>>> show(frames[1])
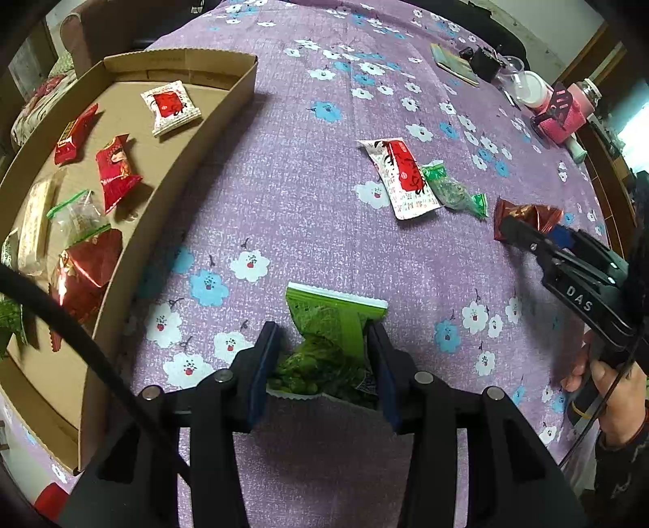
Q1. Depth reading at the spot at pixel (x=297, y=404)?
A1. around 0.113 metres

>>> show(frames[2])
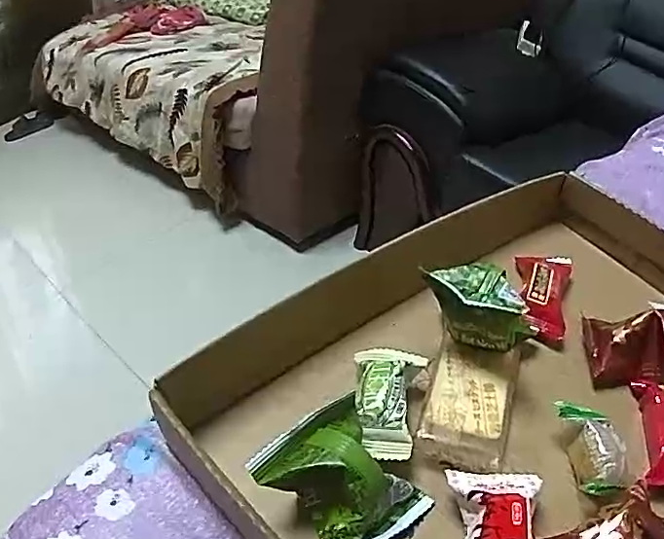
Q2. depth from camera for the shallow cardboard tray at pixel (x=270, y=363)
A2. around 0.267 metres

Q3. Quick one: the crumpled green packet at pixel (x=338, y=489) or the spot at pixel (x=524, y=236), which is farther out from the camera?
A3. the spot at pixel (x=524, y=236)

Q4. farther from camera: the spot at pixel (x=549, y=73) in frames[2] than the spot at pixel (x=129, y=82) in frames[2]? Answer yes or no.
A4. no

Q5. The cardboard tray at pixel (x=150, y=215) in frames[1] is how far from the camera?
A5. around 0.099 metres

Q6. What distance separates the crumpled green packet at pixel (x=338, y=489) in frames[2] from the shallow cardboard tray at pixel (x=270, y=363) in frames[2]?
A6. around 0.078 metres

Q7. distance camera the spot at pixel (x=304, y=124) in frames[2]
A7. around 1.381 metres

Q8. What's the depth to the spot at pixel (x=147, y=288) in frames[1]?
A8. around 0.115 metres

